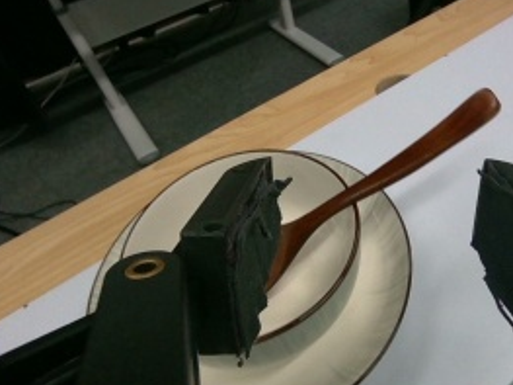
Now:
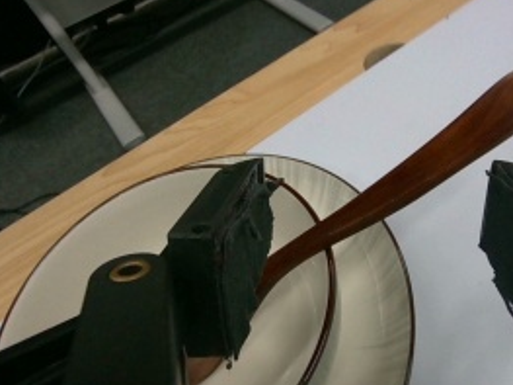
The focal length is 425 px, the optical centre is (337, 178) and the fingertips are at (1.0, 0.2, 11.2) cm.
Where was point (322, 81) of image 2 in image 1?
[340, 101]
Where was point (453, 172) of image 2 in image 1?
[442, 151]
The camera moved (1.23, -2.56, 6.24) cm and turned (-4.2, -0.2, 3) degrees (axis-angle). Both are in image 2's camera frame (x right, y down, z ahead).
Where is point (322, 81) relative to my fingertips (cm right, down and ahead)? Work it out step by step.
Same point in image 1: (340, 101)
Lens distortion: small
Without the rotation = (340, 101) rotated by (4.2, 0.2, -3) degrees = (337, 68)
Disparity in x = 337 - 322 = 15 px
Pixels from centre = 337 - 337 = 0 px
Depth = (focal length * move right - pixels from centre * move ahead) / disparity = (425 * 1.23 - 0 * 6.24) / 15 = (522.75 - 0) / 15 = 522.75 / 15 = 34.9 cm
Right of the camera = (x - centre x) * depth / focal length = (322 - 337) * 34.9 / 425 = -1.2 cm
Down from the camera = (y - centre y) * depth / focal length = (81 - 178) * 34.9 / 425 = -8.0 cm
From the fingertips = (right, down, depth) - fingertips = (-1.2, -8.0, 34.9) - (1.0, 0.2, 11.2) = (-2.2, -8.2, 23.7) cm
Between the fingers? no
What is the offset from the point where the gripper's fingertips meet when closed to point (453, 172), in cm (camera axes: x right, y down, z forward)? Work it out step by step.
Same point in image 1: (442, 151)
Lens distortion: small
Without the rotation = (442, 151) rotated by (4.2, 0.2, -3) degrees = (442, 114)
Disparity in y = 114 - 172 = -58 px
Pixels from centre = 114 - 178 = -64 px
Depth = (focal length * move down - pixels from centre * move ahead) / disparity = (425 * (-2.56) - (-64) * 6.24) / (-58) = (-1088 - (-399.36)) / (-58) = -688.64 / (-58) = 11.9 cm
Right of the camera = (x - centre x) * depth / focal length = (453 - 337) * 11.9 / 425 = 3.2 cm
Down from the camera = (y - centre y) * depth / focal length = (172 - 178) * 11.9 / 425 = -0.2 cm
From the fingertips = (right, down, depth) - fingertips = (3.2, -0.2, 11.9) - (1.0, 0.2, 11.2) = (2.2, -0.4, 0.7) cm
Between the fingers? maybe
